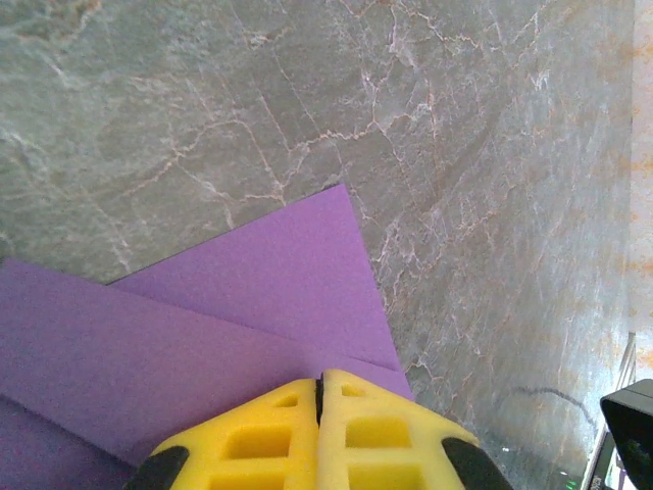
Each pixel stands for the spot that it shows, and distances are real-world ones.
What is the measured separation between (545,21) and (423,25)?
0.137 metres

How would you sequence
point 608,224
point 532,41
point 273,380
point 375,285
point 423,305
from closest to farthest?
1. point 273,380
2. point 375,285
3. point 423,305
4. point 532,41
5. point 608,224

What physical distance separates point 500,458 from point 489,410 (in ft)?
0.116

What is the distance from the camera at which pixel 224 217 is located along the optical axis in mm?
79

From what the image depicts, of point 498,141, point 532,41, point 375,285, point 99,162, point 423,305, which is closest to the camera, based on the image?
point 99,162

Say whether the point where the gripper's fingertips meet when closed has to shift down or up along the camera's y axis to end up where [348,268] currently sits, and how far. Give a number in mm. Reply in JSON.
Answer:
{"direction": "up", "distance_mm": 29}

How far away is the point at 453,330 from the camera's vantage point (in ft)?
0.502

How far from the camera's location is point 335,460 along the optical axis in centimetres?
5.8

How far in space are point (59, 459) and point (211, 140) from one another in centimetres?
5.8

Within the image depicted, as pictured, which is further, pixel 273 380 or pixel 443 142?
pixel 443 142

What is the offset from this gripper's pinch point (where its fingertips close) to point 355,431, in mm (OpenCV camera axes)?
(5, -2, -22)

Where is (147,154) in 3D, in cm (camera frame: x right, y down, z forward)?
(-2.9, -1.5, 6.7)

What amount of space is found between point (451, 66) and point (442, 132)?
0.025m

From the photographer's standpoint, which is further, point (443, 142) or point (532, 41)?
point (532, 41)

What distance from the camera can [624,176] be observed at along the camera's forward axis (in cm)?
44.9

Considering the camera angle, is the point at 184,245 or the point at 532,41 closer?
the point at 184,245

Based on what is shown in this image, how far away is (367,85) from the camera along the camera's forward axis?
10.9cm

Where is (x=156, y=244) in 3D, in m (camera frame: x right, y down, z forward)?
(-0.028, 0.000, 0.069)

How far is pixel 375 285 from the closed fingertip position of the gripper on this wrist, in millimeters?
35

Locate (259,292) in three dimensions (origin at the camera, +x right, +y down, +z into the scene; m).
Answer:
(-0.013, 0.010, 0.085)

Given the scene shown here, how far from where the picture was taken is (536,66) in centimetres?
21.0

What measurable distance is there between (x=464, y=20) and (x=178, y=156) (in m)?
0.129

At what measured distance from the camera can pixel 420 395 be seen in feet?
0.451

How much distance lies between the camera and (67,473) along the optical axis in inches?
2.43

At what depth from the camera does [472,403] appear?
0.170m

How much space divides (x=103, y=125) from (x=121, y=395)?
44 millimetres

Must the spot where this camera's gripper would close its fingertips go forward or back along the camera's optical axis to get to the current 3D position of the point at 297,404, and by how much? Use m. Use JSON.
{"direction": "back", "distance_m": 0.017}
